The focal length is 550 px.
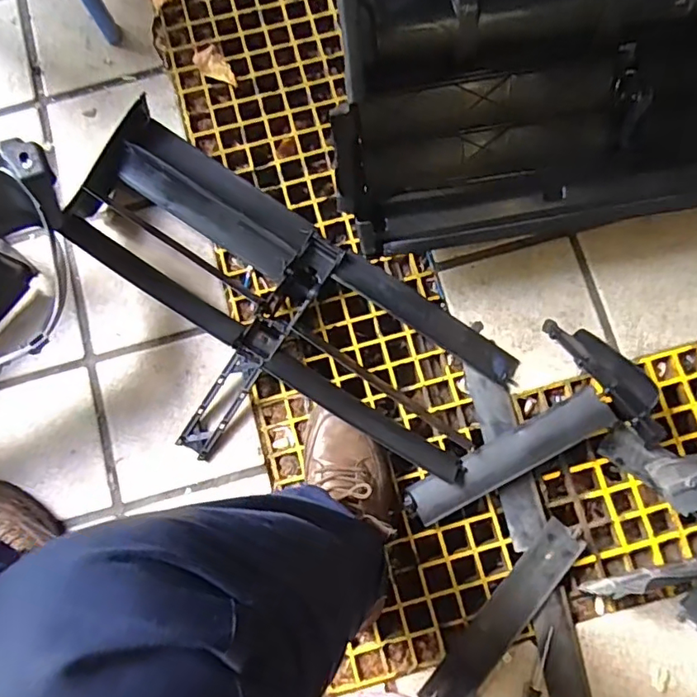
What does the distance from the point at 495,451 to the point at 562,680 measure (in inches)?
11.64

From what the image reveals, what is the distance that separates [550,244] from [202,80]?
587 millimetres

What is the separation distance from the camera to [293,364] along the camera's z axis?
74.1 cm

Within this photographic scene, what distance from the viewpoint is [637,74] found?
71.7 cm

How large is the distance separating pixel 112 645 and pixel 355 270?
2.001ft

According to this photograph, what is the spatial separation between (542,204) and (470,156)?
0.401 feet

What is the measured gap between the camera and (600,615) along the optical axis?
0.713 m

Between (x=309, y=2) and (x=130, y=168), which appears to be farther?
(x=309, y=2)

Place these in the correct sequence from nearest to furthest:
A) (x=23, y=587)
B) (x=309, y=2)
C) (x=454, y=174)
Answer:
(x=23, y=587), (x=454, y=174), (x=309, y=2)

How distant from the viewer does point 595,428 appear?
2.403ft

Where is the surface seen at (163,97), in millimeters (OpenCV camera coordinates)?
(-284, -386, 841)

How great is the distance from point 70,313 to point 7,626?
0.664m

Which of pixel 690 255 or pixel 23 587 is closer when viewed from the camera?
pixel 23 587

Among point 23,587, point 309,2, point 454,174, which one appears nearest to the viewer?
point 23,587

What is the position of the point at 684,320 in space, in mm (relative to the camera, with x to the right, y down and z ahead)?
(472, -39, 768)

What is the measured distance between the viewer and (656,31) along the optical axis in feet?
2.305

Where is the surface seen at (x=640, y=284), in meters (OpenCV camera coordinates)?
(0.419, -0.092, 0.784)

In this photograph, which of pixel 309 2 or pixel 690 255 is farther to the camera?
pixel 309 2

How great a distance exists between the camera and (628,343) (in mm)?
767

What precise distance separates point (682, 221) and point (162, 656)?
0.865 metres

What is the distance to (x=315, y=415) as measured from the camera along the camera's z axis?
0.727 metres

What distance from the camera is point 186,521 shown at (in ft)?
0.938

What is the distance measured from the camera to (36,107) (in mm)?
851
